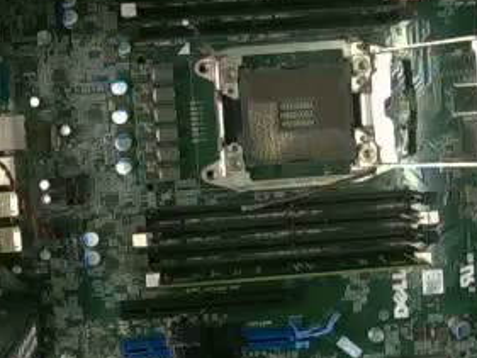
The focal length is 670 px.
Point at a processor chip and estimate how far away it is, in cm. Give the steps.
Pixel: (296, 107)
Edge pixels: (241, 117), (353, 109)
Apparent size = √((353 − 241)² + (117 − 109)²) = 112 px
Actual size ≈ 5.9 cm
Depth = focal length × actual size ÷ apparent size = 670 × 5.9 ÷ 112 = 35.3 cm
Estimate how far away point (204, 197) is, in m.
0.351
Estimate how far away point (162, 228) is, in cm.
34.5
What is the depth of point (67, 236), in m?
0.351
